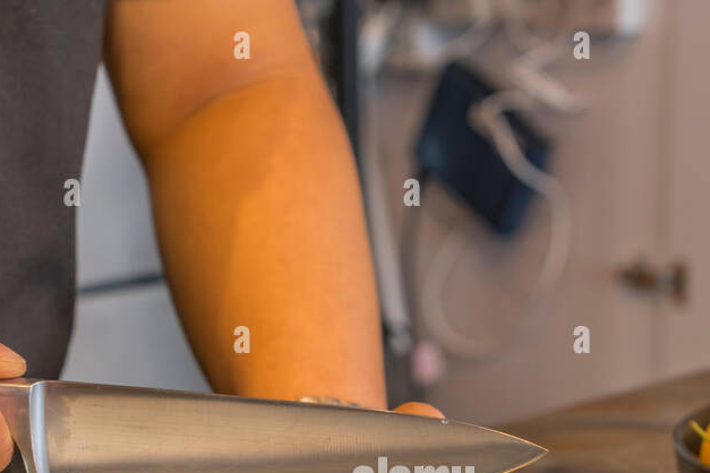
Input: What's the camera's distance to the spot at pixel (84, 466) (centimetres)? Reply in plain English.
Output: It's roughly 81.1 cm from the lens.
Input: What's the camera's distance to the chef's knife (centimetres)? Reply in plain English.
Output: It's roughly 81.8 cm from the lens.
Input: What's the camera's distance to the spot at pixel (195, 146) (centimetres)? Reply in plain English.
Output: It's roughly 106.6 cm from the lens.
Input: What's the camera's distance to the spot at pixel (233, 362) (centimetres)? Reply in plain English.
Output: It's roughly 102.7 cm from the lens.
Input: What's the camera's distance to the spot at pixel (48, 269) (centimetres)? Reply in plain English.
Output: It's roughly 104.7 cm from the lens.
